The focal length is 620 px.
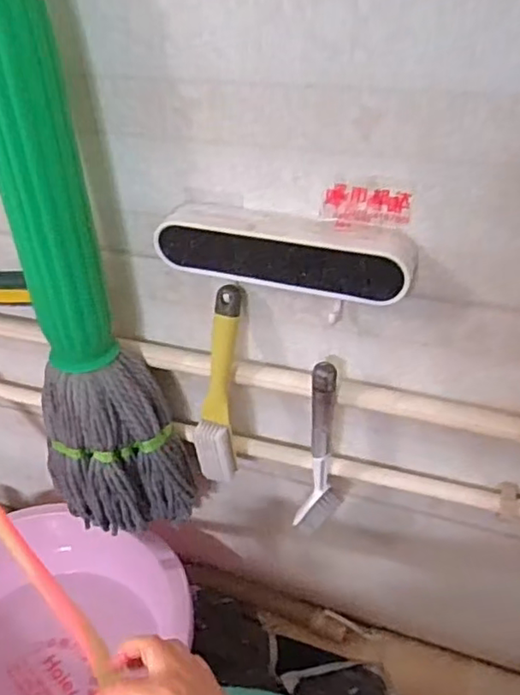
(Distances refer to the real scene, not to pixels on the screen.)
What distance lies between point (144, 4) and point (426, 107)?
0.229 metres

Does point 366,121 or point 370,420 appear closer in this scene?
point 366,121

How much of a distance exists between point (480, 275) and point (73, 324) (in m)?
0.369

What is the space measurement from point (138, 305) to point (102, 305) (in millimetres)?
83

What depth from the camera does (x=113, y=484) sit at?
26.98 inches

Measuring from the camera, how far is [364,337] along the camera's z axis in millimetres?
613

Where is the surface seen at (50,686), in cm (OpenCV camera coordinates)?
(-30.5, 49.4, 85.9)

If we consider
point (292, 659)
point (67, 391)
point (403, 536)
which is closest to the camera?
point (67, 391)

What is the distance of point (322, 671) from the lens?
0.874 meters

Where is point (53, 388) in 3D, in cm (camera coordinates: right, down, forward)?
(-22.0, 4.3, 64.4)

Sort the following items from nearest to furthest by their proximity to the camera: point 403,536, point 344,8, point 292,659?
point 344,8 < point 403,536 < point 292,659

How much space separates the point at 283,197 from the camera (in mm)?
546

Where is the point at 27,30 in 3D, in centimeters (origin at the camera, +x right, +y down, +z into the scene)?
(-17.0, -23.1, 45.5)

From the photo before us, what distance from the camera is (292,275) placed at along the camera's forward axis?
550 mm

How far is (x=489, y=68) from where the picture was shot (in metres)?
0.439

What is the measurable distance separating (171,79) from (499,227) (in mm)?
288

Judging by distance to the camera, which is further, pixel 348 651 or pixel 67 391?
pixel 348 651

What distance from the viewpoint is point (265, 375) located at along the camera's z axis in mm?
657

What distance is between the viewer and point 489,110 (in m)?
0.454

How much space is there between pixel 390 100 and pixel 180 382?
399 mm

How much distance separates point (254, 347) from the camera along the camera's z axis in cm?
66.0

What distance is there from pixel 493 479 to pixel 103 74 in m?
0.556

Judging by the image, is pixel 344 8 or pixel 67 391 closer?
pixel 344 8
